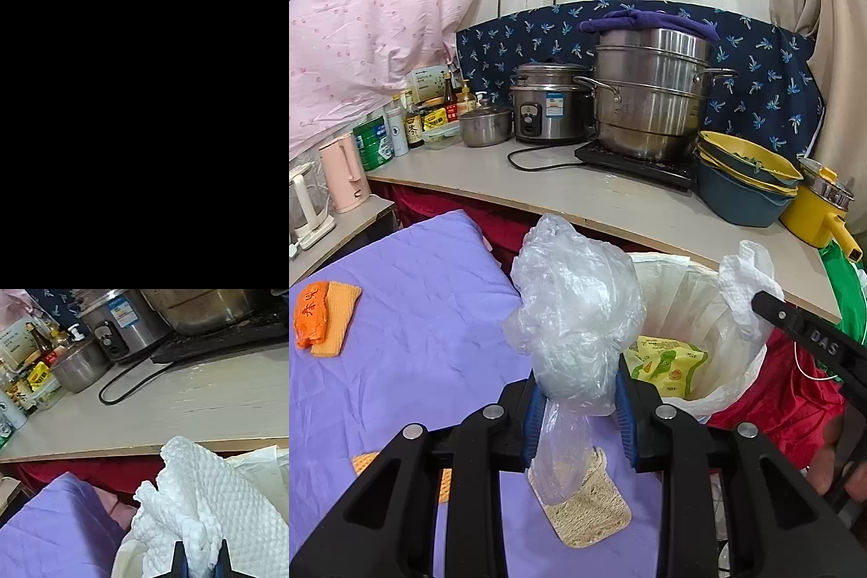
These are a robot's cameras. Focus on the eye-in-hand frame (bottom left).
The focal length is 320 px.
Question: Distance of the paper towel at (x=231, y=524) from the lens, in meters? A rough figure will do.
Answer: ~0.12 m

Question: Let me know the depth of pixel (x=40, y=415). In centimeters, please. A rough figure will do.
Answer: ~105 cm

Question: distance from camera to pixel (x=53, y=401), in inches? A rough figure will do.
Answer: ~41 in

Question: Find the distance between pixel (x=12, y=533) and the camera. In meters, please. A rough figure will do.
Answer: ~0.57 m

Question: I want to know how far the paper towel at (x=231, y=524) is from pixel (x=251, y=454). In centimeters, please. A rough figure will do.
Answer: ~21 cm

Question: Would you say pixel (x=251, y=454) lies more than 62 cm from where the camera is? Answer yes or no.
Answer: no

